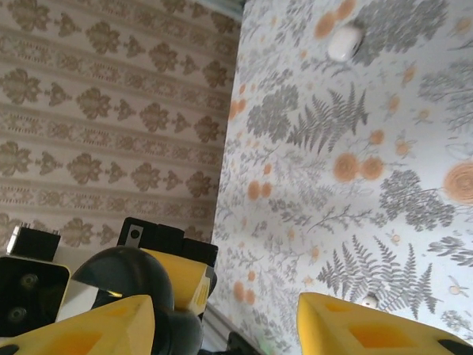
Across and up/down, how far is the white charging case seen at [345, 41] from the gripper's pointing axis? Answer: Right by 17.4cm; up by 7.8cm.
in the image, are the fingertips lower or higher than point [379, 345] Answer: Higher.
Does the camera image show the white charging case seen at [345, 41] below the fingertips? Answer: No.
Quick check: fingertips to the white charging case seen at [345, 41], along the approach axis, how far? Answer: 40.2cm.
